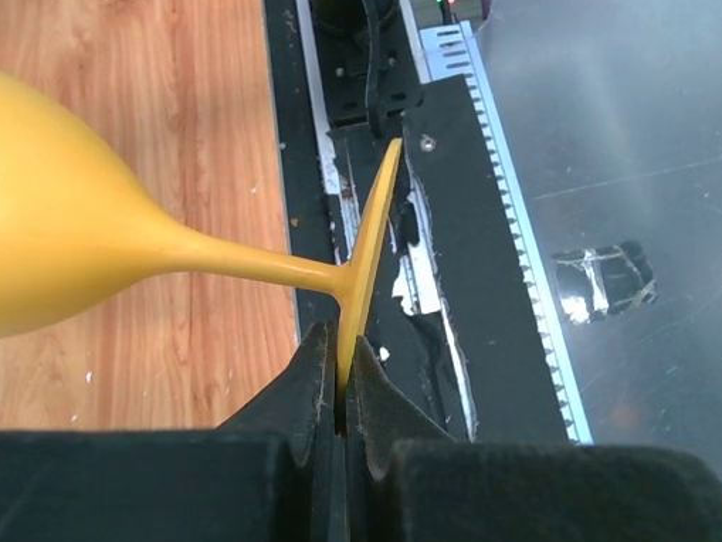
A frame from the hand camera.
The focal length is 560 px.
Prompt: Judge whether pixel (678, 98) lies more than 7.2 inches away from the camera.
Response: Yes.

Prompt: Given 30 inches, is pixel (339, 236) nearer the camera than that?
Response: Yes.

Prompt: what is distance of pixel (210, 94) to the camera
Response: 16.4 inches.

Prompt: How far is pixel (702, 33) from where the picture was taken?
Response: 16.0 inches.

